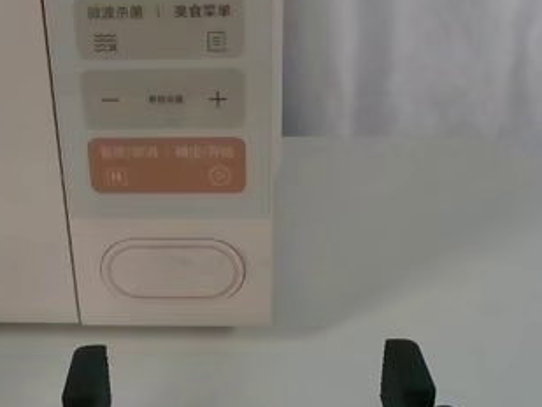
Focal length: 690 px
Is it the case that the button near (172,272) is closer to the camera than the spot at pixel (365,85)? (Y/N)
Y

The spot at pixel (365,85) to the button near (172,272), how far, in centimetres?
34.4 cm

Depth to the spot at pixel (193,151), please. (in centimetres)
25.3 cm

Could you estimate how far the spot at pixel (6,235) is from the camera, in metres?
0.269 m

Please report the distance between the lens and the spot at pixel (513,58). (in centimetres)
57.0 cm

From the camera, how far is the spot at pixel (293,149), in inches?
18.9 in

